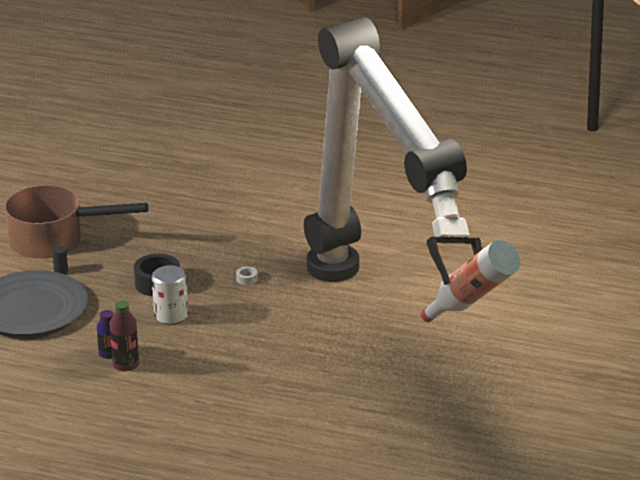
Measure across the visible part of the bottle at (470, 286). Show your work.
Real size ≈ 7.3 cm
Edge pixels: (458, 269), (479, 298)
Apparent size = √((479 - 458)² + (298 - 269)²) = 36 px
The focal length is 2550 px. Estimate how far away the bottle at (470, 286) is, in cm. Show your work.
Distance from the camera = focal length · real size / apparent size = 2550 · 7.3 / 36 = 517.1 cm
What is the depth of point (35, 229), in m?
5.75
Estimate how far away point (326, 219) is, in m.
5.63
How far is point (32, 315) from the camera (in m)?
5.59
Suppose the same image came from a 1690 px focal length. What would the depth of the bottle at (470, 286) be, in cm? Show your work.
Distance from the camera = focal length · real size / apparent size = 1690 · 7.3 / 36 = 342.7 cm
